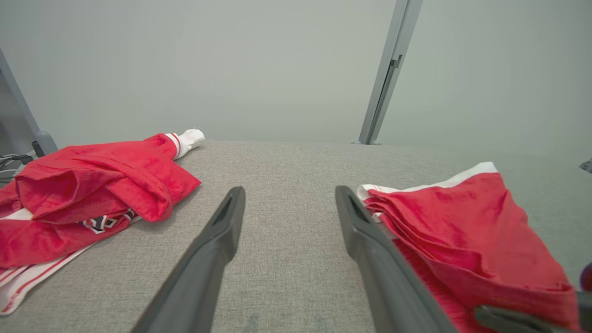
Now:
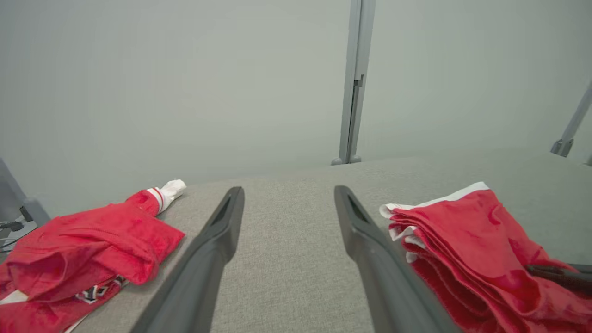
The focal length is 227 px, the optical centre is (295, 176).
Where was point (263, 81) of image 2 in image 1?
[296, 44]
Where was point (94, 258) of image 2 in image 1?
[107, 186]
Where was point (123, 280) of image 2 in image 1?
[133, 216]
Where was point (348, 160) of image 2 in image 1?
[368, 142]
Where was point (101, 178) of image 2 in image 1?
[117, 122]
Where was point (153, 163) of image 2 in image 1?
[170, 114]
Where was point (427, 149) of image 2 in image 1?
[450, 147]
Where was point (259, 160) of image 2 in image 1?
[277, 129]
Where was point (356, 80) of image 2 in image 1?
[393, 60]
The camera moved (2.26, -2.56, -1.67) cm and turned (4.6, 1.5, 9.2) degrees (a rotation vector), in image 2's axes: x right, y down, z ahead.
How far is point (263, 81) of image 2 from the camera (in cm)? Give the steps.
In image 1: (296, 44)
Lens distortion: small
With the camera's turn undone = (296, 44) rotated by (-4.6, -1.5, -9.2) degrees = (271, 69)
Disparity in y = 69 - 81 = -12 px
Pixels from centre = 69 - 176 = -107 px
Depth = (focal length × move down - pixels from centre × move ahead) / disparity = (227 × (-2.56) - (-107) × (-1.67)) / (-12) = (-581.12 - 178.69) / (-12) = -759.81 / (-12) = 63.3 cm
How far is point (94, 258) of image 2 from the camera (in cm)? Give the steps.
In image 1: (107, 186)
Lens distortion: too large to triangulate
Depth by eye ≈ 20.7 cm
